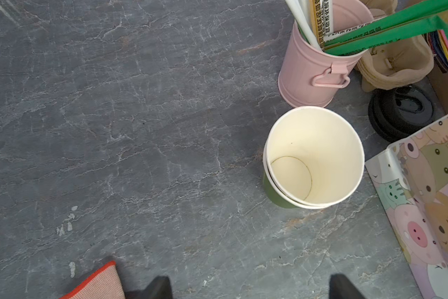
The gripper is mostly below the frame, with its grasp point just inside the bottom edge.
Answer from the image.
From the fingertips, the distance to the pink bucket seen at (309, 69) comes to 256 mm.
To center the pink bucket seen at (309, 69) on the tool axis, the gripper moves 79 mm to the right and 47 mm up.
